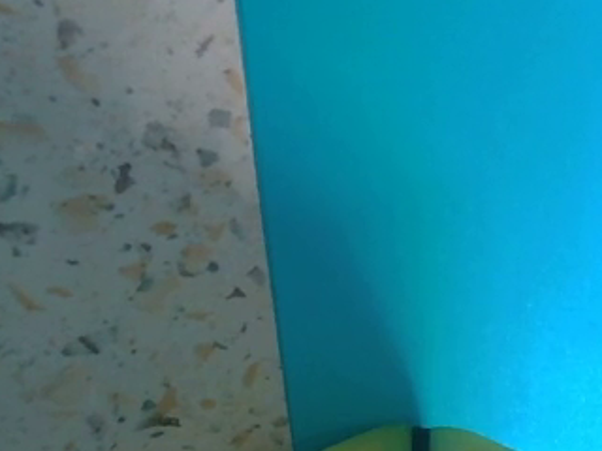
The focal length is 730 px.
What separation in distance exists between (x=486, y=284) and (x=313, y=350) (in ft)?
0.077

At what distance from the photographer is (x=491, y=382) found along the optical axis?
96 millimetres

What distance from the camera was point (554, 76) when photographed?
3.35 inches

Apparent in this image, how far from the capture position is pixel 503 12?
0.263ft

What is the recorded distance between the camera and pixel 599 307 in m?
0.099

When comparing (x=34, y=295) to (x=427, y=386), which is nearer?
(x=34, y=295)

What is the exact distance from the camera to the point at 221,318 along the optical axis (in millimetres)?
80

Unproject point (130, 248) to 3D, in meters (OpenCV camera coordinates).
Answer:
(-0.016, 0.002, 0.074)

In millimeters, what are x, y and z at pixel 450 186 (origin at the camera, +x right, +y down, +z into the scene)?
(18, -5, 84)

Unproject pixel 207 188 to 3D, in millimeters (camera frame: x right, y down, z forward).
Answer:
(-9, -4, 75)

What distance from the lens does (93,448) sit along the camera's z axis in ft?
0.259

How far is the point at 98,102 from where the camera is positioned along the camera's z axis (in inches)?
2.71

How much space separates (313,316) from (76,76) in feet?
0.116

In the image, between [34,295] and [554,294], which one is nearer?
[34,295]

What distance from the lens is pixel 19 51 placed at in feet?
0.215

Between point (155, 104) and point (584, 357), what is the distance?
0.226 feet

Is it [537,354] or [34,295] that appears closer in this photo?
[34,295]

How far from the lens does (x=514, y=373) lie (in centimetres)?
9.7

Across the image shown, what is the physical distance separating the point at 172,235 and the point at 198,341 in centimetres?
1.2

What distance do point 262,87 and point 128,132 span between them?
0.044 feet
